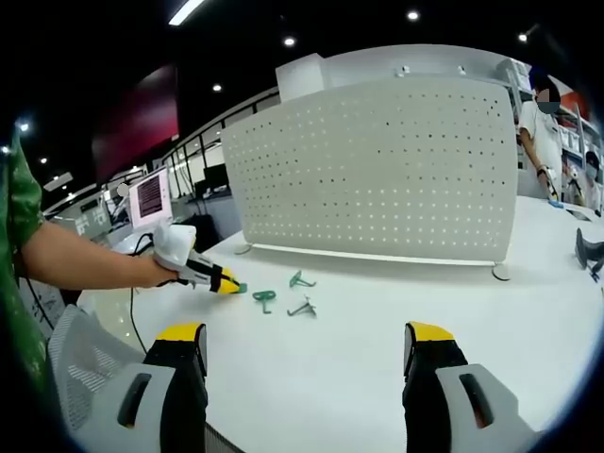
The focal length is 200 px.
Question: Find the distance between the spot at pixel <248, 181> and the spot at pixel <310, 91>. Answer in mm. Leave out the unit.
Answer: 2481

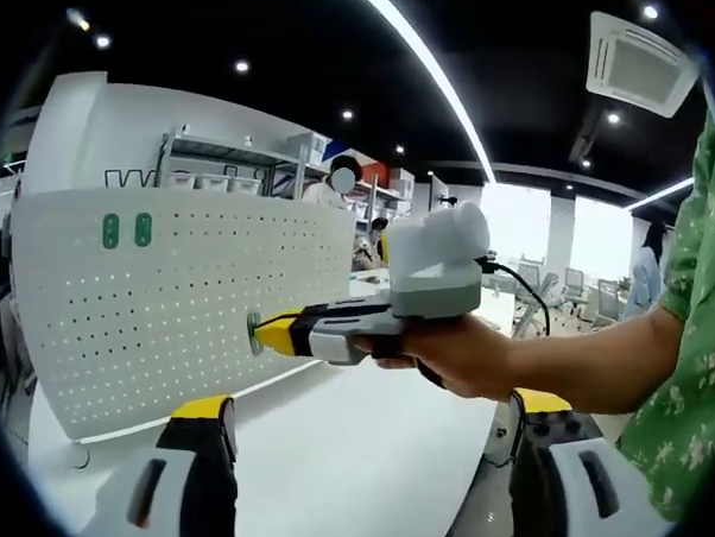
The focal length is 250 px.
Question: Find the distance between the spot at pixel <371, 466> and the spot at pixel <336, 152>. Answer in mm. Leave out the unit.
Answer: 4285

